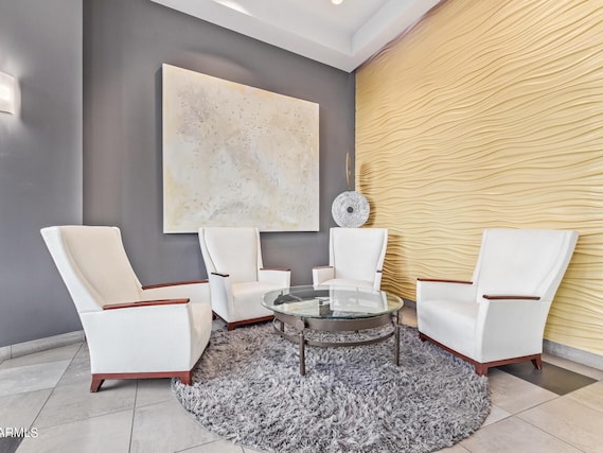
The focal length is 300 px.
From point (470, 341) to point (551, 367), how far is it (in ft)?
2.40

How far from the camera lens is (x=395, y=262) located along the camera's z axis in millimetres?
3987

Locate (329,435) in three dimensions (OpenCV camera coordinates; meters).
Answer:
(0.13, 0.98, 1.40)

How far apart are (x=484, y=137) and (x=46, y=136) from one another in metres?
3.93

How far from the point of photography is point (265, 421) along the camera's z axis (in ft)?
4.92

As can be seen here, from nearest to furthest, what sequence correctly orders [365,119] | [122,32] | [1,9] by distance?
[1,9] < [122,32] < [365,119]

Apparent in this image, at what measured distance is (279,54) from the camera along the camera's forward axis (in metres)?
3.99

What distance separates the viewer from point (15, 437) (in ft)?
4.73

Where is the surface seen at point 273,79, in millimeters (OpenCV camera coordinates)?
(-362, -1949, 3957)

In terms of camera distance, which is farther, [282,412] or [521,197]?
[521,197]

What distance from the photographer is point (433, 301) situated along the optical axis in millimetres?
2488

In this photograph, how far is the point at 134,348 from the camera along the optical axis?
6.00ft

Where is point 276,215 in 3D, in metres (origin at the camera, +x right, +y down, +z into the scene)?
(-0.33, -0.14, 3.90)

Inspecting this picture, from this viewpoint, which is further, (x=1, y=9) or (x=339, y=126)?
(x=339, y=126)

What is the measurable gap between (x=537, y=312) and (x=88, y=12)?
180 inches

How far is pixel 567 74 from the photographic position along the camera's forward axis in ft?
7.62

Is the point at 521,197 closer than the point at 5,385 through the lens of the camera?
No

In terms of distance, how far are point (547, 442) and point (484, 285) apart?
1278 millimetres

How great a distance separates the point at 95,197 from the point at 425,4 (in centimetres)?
393

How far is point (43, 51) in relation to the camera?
248cm

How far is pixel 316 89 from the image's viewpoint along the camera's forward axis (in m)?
4.31

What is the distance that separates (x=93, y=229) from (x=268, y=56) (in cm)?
302

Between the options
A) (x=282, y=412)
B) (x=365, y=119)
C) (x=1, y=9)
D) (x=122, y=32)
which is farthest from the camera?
(x=365, y=119)
